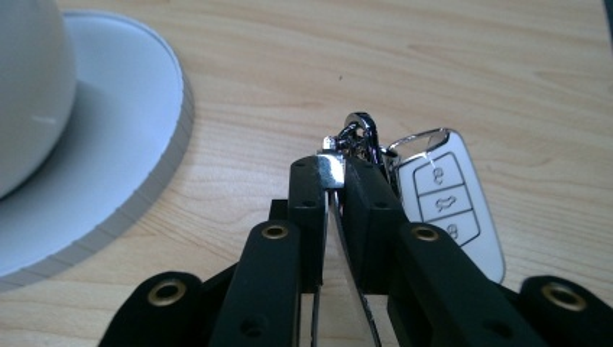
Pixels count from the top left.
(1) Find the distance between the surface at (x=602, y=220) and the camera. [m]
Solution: 0.143 m
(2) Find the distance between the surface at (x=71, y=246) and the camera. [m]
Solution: 0.129 m
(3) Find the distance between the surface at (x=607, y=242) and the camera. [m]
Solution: 0.138 m
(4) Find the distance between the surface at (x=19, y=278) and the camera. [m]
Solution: 0.128 m
